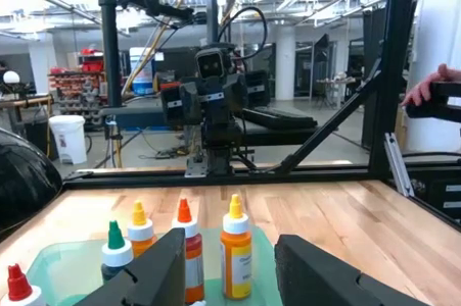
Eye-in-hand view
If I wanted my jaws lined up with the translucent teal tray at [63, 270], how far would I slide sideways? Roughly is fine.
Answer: Left by 7 inches
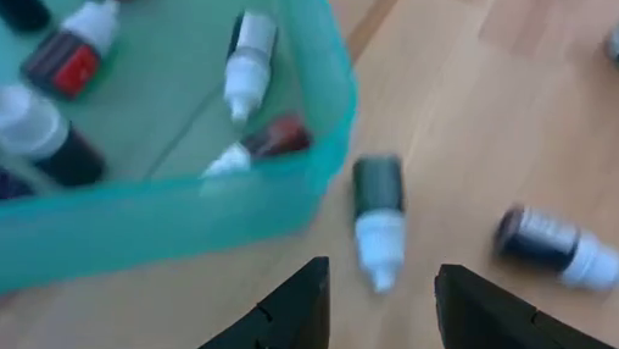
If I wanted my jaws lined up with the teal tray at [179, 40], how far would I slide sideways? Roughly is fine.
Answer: Left by 4 inches
